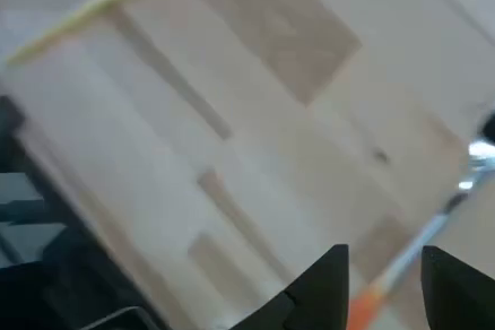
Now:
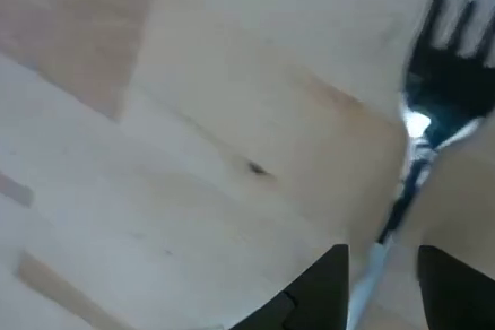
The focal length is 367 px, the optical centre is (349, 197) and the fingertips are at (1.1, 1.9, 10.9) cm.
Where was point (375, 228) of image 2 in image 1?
[438, 205]
